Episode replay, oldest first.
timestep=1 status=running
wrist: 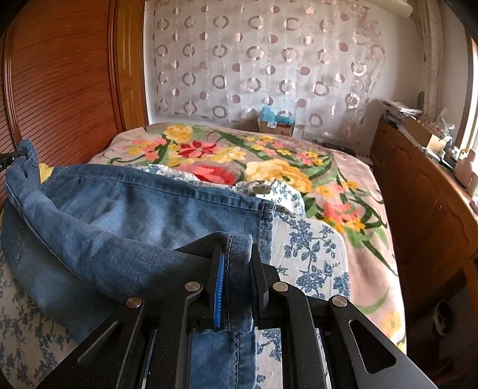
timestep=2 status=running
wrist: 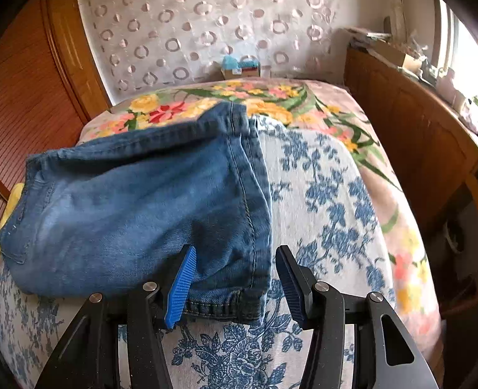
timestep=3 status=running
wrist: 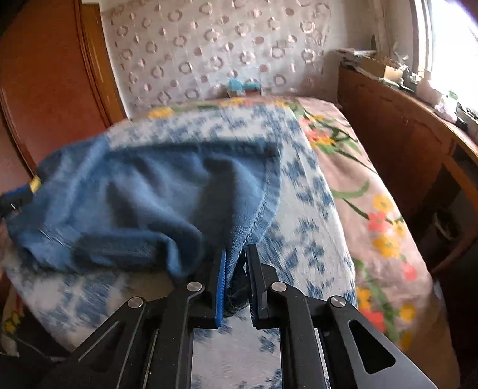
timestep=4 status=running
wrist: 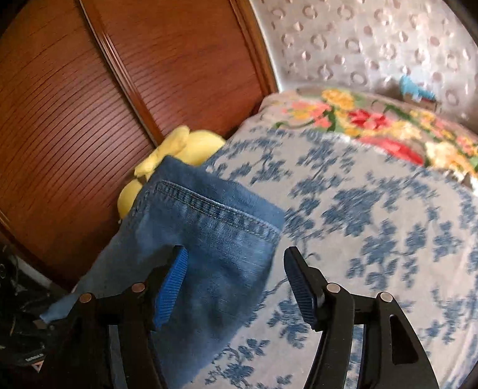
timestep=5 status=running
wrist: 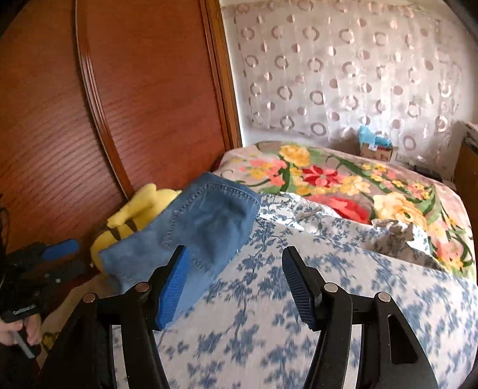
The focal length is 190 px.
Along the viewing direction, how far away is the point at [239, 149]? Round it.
107cm.
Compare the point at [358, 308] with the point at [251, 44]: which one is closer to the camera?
The point at [358, 308].
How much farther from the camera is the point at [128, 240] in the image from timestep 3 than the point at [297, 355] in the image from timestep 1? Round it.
12cm.
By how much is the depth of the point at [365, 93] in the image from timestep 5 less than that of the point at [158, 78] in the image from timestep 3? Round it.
45cm.
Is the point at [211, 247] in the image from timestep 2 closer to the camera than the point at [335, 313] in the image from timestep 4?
No.
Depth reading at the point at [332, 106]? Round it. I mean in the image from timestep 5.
146cm.
